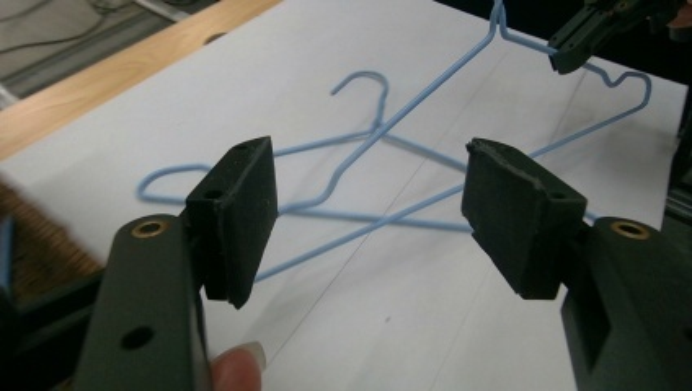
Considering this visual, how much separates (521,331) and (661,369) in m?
0.225

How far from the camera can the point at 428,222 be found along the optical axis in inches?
11.39

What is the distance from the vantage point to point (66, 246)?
0.482 feet

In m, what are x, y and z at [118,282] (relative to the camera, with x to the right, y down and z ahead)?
(-0.039, 0.015, 0.060)

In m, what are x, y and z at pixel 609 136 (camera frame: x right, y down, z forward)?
(0.276, -0.061, 0.364)

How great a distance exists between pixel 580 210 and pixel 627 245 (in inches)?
0.44

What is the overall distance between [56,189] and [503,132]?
1.348 ft

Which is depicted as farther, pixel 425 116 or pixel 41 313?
pixel 425 116

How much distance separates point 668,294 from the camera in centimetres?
5.6

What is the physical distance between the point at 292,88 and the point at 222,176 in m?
0.319

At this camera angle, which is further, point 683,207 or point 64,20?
point 64,20

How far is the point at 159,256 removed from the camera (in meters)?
0.067

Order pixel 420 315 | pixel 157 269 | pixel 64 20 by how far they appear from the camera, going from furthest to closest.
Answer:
1. pixel 64 20
2. pixel 420 315
3. pixel 157 269

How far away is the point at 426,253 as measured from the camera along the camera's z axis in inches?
10.81

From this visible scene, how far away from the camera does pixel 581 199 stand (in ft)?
0.248

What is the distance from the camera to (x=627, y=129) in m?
0.372

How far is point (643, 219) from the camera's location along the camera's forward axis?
0.999ft

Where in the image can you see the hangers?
(359, 147)
